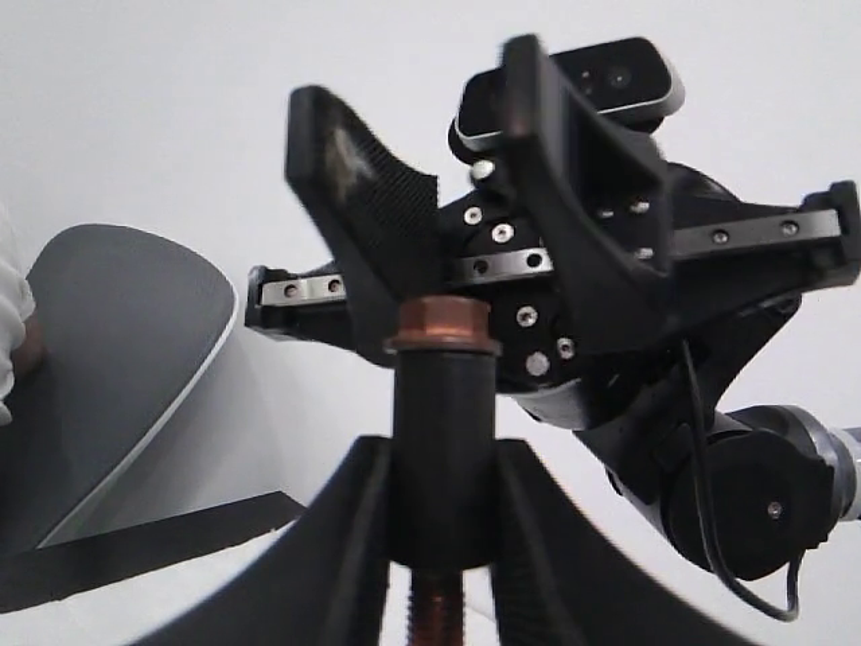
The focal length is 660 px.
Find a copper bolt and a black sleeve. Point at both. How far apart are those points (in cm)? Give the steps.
Copper bolt: at (443, 325), depth ≈ 10.9 cm
Black sleeve: at (440, 444), depth ≈ 10.4 cm
Offset in the image plane ≈ 1.8 cm
Depth offset = 10.9 − 10.4 = 0.5 cm
Distance = √(offset in the image plane² + depth offset²) = √(1.8² + 0.5²) = 1.9 cm
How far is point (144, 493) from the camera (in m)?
0.944
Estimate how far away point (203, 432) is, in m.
0.927
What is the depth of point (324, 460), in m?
0.847
